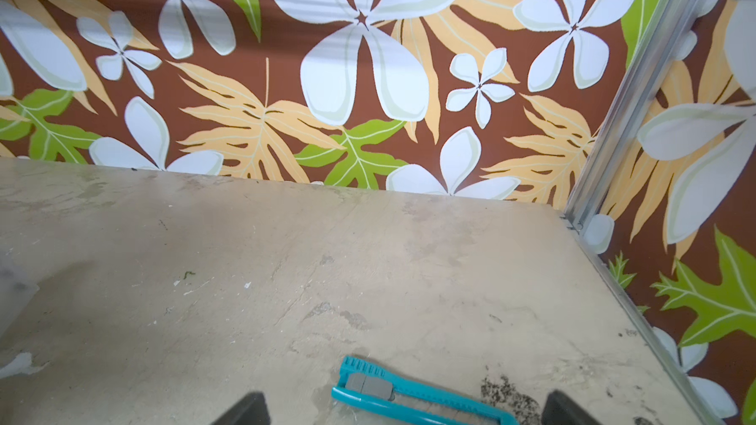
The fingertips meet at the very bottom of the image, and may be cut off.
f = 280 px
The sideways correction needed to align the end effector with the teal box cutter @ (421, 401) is 13 mm right.
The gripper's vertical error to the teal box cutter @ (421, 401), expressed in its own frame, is 107 mm down.
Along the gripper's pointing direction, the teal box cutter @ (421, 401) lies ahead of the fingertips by 83 mm.
